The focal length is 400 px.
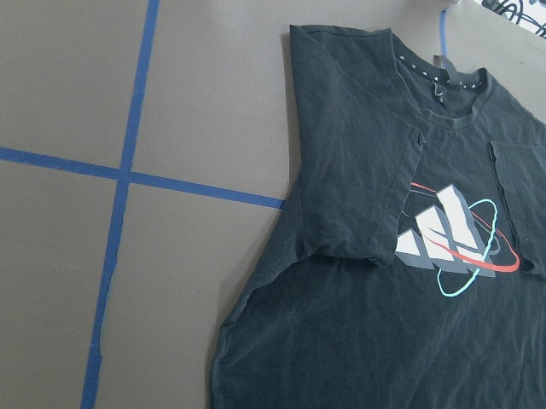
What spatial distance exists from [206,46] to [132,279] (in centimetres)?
24.0

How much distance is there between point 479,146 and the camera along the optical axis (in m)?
0.55

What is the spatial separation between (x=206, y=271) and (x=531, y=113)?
0.58 meters

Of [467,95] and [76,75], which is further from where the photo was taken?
[467,95]

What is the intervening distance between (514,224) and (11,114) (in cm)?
58.6

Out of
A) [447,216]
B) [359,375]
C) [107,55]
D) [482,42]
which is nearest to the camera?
[107,55]

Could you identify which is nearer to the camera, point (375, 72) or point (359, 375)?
point (359, 375)

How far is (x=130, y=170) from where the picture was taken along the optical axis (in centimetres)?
33.8

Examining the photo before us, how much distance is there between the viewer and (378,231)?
42.5 centimetres

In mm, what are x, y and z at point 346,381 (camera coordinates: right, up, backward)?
(70, -166, -377)

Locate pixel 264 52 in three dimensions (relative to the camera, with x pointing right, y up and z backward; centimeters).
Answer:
(-1.0, 16.8, -43.2)

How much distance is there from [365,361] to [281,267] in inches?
5.14

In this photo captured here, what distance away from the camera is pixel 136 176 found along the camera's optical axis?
0.34 meters

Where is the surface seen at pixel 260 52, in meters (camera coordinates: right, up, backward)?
(-0.014, 0.167, -0.430)

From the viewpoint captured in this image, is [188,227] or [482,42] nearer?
[188,227]

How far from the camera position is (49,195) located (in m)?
0.31

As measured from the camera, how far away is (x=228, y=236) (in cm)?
36.3

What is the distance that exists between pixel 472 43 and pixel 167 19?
47.0 cm

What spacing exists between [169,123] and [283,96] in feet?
0.44

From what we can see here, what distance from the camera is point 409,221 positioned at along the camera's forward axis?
46.2 cm

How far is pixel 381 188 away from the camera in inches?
17.79

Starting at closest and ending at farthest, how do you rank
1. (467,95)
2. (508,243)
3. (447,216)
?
1. (447,216)
2. (508,243)
3. (467,95)

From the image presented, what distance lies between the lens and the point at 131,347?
1.006 ft
